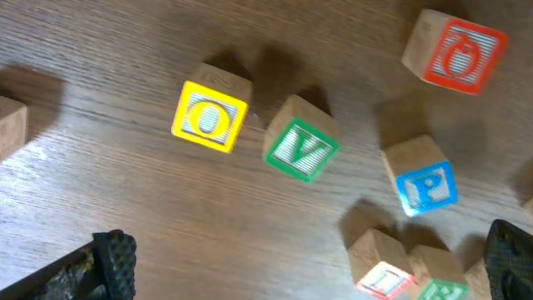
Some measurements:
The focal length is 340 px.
What's the minimum gripper opening that fits around the blue-faced cube at pixel (x=419, y=166)? Answer in cm. -> approximately 3.2cm
What's the z-distance of the blue-faced cube at pixel (x=419, y=166) from the camera? Answer in cm. -> approximately 18.1cm
